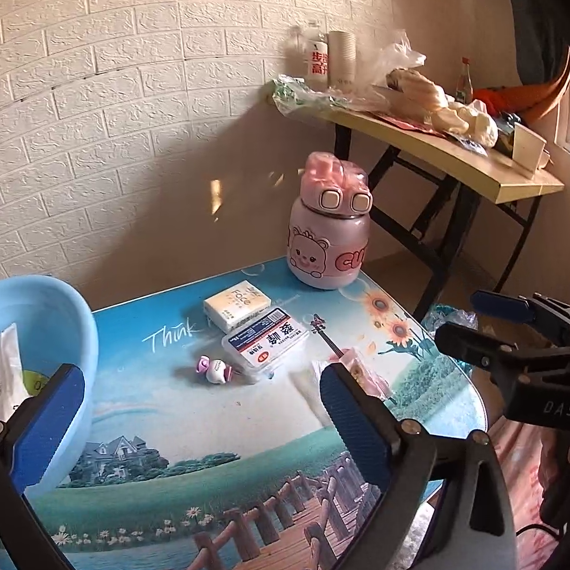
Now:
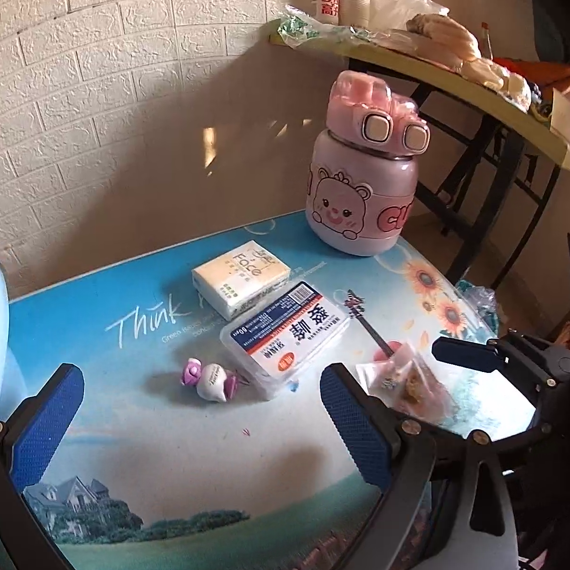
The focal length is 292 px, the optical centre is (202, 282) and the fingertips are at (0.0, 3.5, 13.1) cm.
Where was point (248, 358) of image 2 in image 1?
[239, 356]
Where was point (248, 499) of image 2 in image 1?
[240, 446]
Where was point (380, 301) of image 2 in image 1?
[339, 321]
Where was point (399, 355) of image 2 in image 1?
[346, 356]
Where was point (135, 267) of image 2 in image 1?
[160, 299]
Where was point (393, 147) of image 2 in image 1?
[344, 210]
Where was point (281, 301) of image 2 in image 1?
[262, 320]
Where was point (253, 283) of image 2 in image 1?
[244, 309]
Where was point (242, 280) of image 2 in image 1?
[237, 307]
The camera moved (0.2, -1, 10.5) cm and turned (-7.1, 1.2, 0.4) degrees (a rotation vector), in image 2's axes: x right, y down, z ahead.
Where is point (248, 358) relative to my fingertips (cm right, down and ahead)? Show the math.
In image 1: (239, 356)
Lens distortion: small
Corrected for the turn = (239, 356) rotated by (7.1, -1.2, -0.4) degrees = (232, 318)
Parallax in y = 318 - 358 = -40 px
Pixels from centre = 318 - 282 = 36 px
Depth = (focal length · move down - pixels from centre · move ahead) / parallax = (292 · (-1) - 36 · 10.5) / (-40) = (-292 - 378) / (-40) = -670 / (-40) = 16.8 cm
Right of the camera ≈ 2.8 cm
Down from the camera ≈ 4.5 cm
From the fingertips = (right, down, depth) - fingertips = (2.8, 4.5, 16.8) - (0.0, 3.5, 13.1) = (2.8, 1.0, 3.7) cm
Would the fingertips close on that exact spot? no
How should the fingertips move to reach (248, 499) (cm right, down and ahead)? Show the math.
In image 1: (240, 446)
Lens distortion: too large to triangulate
Estimated depth ≈ 12.6 cm
Right of the camera ≈ 2.6 cm
Down from the camera ≈ 11.9 cm
From the fingertips = (right, down, depth) - fingertips = (2.6, 11.9, 12.6) - (0.0, 3.5, 13.1) = (2.6, 8.4, -0.5) cm
Would the fingertips close on that exact spot? no
